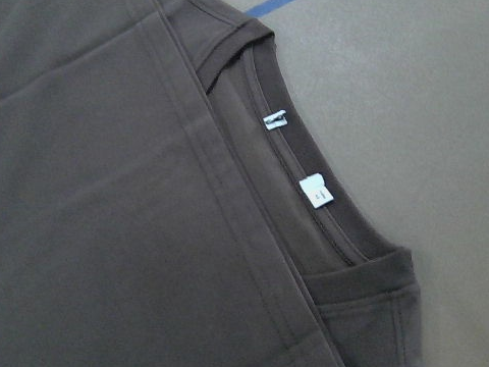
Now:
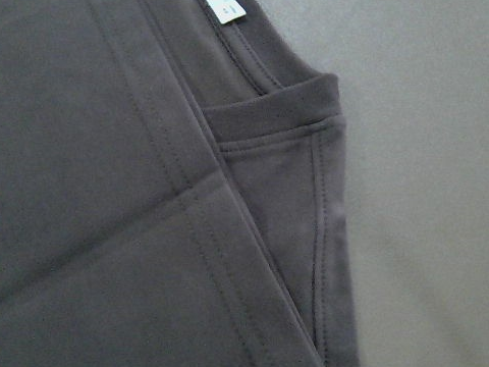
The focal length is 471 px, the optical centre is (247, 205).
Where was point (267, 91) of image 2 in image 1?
[354, 262]
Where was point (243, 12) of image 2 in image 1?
[331, 197]
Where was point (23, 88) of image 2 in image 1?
[171, 262]
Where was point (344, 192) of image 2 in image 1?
[422, 349]
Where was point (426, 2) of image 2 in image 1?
[484, 180]
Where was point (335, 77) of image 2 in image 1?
[409, 251]
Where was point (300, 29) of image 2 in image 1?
[377, 208]
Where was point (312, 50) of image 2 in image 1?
[388, 226]
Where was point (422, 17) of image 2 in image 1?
[481, 194]
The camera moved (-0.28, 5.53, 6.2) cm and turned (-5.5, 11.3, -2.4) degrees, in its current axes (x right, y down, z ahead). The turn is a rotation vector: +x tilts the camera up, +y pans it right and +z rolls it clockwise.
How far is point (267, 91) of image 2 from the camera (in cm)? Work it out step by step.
Match in image 1: (354, 262)
Lens distortion: small
Corrected for the turn = (354, 262) rotated by (5.5, -11.3, 2.4) degrees = (257, 218)
Shift in y = 218 − 91 = 127 px
Pixels from centre = 218 − 205 = 13 px
Depth = (focal length × move down − pixels from centre × move ahead) ÷ shift = (471 × 5.53 − 13 × 6.2) ÷ 127 = (2604.63 − 80.6) ÷ 127 = 2524.03 ÷ 127 = 19.9 cm
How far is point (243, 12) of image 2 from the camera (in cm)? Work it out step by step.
Match in image 1: (331, 197)
Lens distortion: small
Corrected for the turn = (331, 197) rotated by (5.5, -11.3, 2.4) degrees = (239, 153)
Shift in y = 153 − 12 = 141 px
Pixels from centre = 153 − 205 = -52 px
Depth = (focal length × move down − pixels from centre × move ahead) ÷ shift = (471 × 5.53 − (-52) × 6.2) ÷ 141 = (2604.63 − (-322.4)) ÷ 141 = 2927.03 ÷ 141 = 20.8 cm
